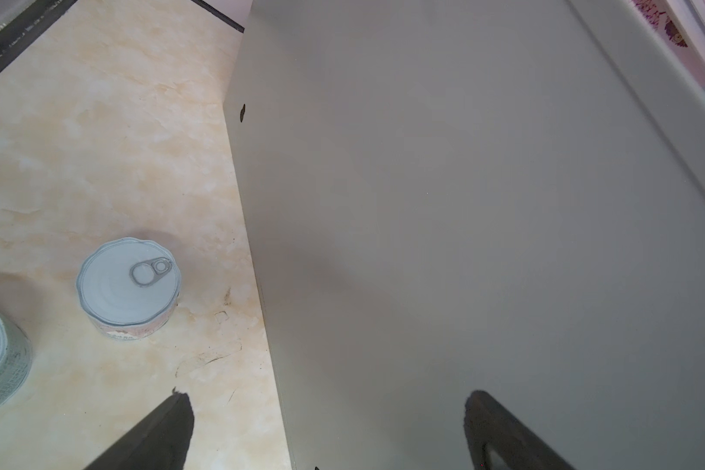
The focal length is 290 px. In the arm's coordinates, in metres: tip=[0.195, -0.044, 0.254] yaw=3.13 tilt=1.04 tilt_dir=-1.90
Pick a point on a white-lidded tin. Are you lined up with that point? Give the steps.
White-lidded tin: pixel (129, 278)
Going straight down, the gripper lands at: (205, 414)
Error right in the image ≈ -0.088 m
Error up in the image ≈ 0.095 m
Image right, in the arm's axes = (cos(yaw), sin(yaw)) = (cos(3.13), sin(3.13)) = (-1.000, 0.012)
Image up, in the arm's axes = (-sin(yaw), cos(yaw)) = (-0.012, -1.000)
Move = error right × image right + error up × image up = -0.088 × (-1.000, 0.012) + 0.095 × (-0.012, -1.000) = (0.087, -0.096) m
Target = tip + move = (0.195, -0.044) + (0.087, -0.096) = (0.282, -0.140) m
Length of the move = √(0.087² + (-0.096)²) = 0.130 m
Lined up (within 0.02 m)? 0.130 ≥ 0.02, so no
